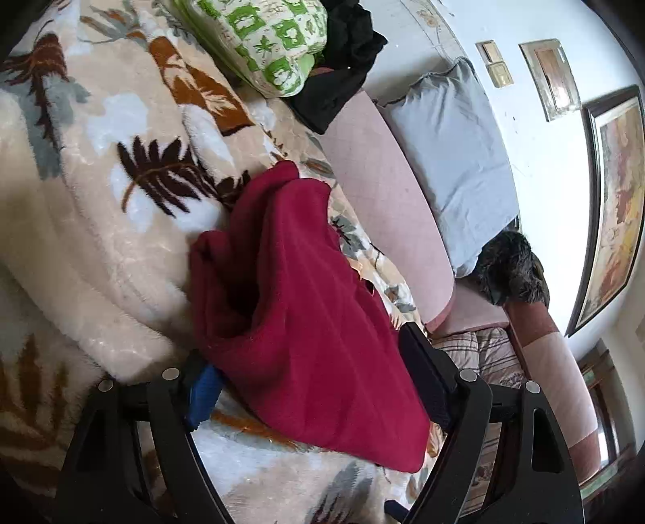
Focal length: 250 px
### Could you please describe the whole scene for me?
A dark red cloth lies on a cream blanket with a leaf pattern, with the black gripper's jaws on either side of it. Behind it is a pinkish sofa with a pillow and other fabrics on it. Framed pictures hang on the white wall, and the view is tilted sideways.

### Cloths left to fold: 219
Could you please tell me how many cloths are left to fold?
There are 219 cloths left to fold.

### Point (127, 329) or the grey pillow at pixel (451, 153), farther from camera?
the grey pillow at pixel (451, 153)

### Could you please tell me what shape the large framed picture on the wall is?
Rectangular

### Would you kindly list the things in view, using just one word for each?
Cloth, blanket, pillow, sofa, pictures, gripper, wall

